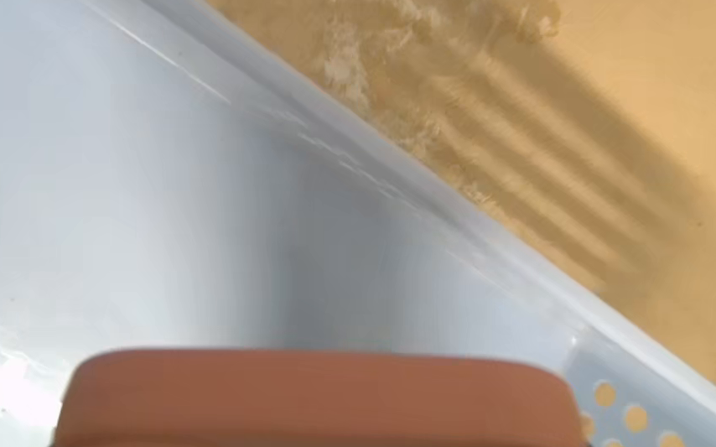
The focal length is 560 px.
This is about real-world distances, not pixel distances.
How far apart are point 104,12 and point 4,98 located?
37 millimetres

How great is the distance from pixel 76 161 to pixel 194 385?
0.124m

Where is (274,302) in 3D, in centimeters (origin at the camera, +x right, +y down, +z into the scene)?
(-3.0, 2.4, 20.0)

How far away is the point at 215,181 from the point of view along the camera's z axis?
7.14 inches

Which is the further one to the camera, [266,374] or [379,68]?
[379,68]

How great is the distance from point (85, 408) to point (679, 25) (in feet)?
0.808

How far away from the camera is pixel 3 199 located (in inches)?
6.36

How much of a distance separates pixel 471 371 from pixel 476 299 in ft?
0.536

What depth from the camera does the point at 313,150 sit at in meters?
0.190

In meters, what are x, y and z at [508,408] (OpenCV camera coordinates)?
(0.017, 0.019, 0.069)

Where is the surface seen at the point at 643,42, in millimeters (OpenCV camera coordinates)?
(113, -68, 223)

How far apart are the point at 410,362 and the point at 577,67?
181 millimetres

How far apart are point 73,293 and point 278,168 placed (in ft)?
0.242

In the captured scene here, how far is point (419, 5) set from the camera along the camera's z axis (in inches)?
7.41

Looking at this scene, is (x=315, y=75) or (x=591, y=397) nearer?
(x=315, y=75)

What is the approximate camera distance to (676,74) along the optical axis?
0.233m

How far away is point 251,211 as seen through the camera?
0.617 ft

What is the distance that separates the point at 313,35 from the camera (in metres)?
0.179

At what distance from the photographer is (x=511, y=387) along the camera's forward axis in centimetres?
7.0

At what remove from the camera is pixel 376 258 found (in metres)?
0.209

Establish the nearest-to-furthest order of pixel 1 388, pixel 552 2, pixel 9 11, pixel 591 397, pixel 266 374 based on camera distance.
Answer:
pixel 266 374, pixel 9 11, pixel 1 388, pixel 552 2, pixel 591 397

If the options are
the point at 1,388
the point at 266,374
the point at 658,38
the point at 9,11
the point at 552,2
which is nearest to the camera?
the point at 266,374

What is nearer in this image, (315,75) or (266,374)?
(266,374)
